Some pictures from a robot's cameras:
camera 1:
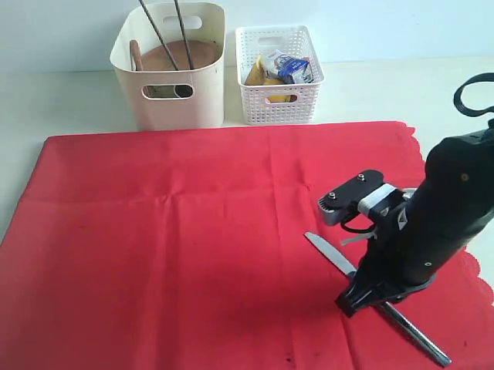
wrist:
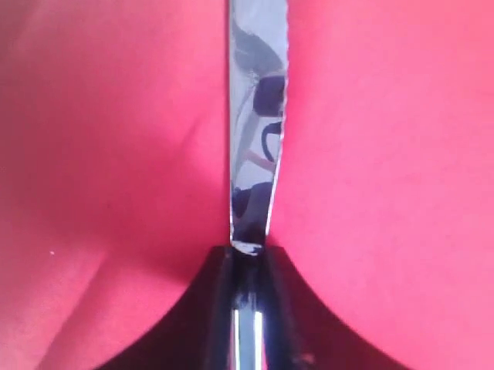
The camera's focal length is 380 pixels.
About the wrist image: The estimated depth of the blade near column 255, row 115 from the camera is 10.7 centimetres.
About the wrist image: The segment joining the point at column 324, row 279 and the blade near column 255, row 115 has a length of 5.6 centimetres.
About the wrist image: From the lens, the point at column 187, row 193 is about 11.6 centimetres away.
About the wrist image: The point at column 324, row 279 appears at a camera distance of 12.1 centimetres.
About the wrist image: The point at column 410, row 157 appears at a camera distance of 11.1 centimetres.
